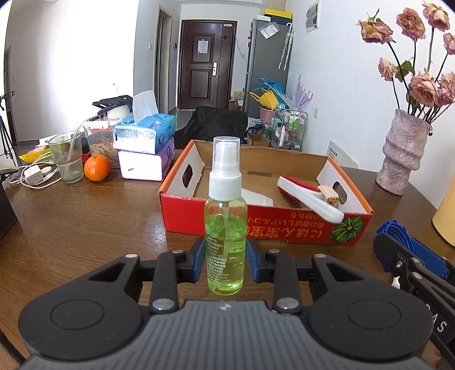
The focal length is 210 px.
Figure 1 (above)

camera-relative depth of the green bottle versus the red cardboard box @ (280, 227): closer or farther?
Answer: closer
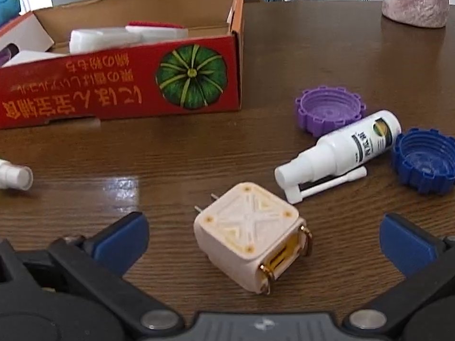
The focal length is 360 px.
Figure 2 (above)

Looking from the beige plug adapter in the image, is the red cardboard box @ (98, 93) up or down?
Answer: up
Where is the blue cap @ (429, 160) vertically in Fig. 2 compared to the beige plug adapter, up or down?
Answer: up
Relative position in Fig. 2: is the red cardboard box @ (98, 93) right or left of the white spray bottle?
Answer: left
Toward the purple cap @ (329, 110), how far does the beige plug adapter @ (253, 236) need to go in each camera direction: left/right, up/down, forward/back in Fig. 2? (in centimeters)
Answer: 5.5 to the right / 6.5 up / 11.3 forward
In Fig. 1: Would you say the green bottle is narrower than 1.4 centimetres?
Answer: No.
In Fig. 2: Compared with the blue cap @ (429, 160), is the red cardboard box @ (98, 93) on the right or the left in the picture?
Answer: left
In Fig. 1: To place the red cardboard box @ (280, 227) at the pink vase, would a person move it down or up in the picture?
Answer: up
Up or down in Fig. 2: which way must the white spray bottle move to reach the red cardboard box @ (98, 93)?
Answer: up
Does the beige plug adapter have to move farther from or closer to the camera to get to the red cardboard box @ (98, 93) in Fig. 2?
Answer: farther
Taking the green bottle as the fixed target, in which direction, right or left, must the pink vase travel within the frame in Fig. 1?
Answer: left
